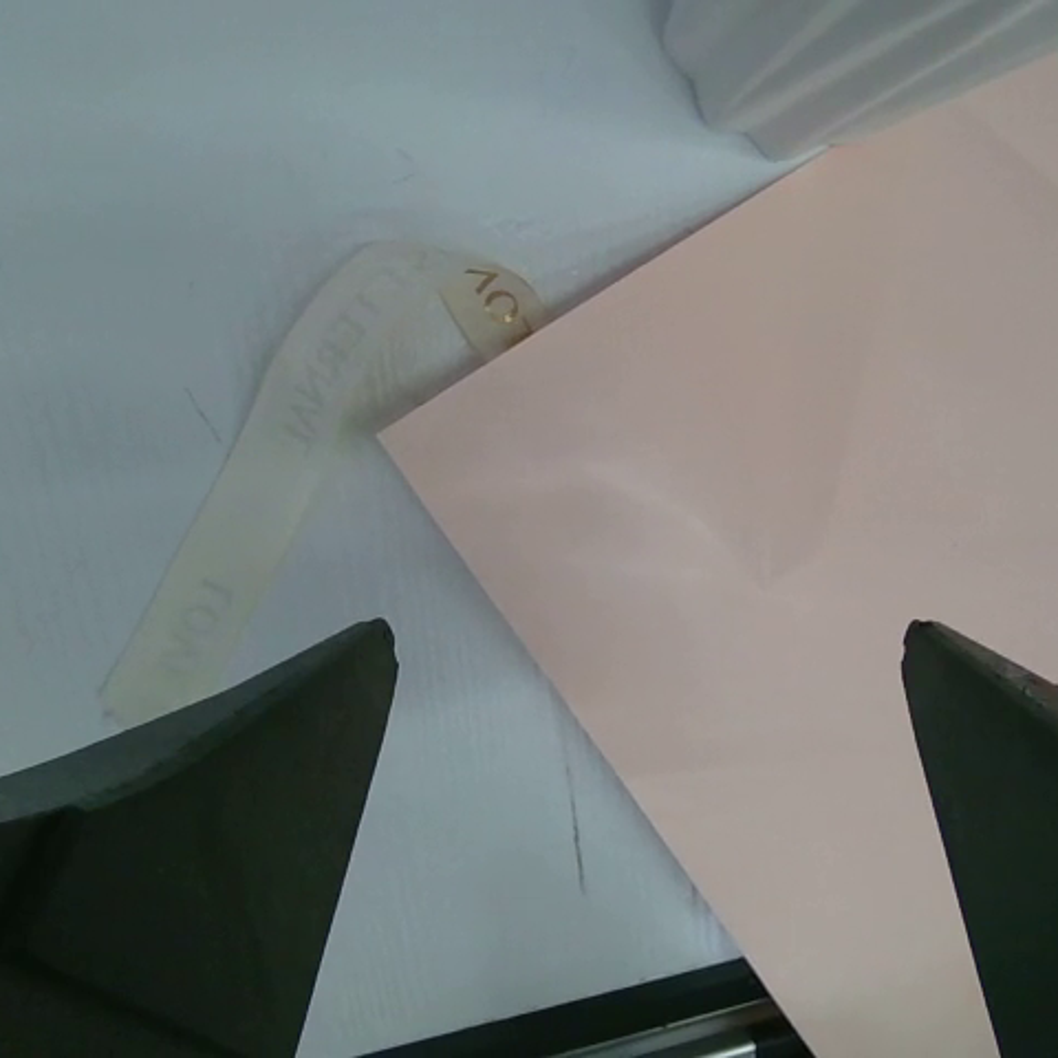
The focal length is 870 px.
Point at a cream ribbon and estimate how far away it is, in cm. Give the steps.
Pixel: (373, 340)
Endpoints: (122, 655), (471, 260)
Span in pixels = √((471 − 122)² + (655 − 260)²) = 527 px
True span ≈ 15.2 cm
Distance = focal length × true span / span in pixels = 870 × 15.2 / 527 = 25.1 cm
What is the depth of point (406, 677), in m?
0.27
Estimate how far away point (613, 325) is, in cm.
25.9
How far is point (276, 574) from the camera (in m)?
0.25
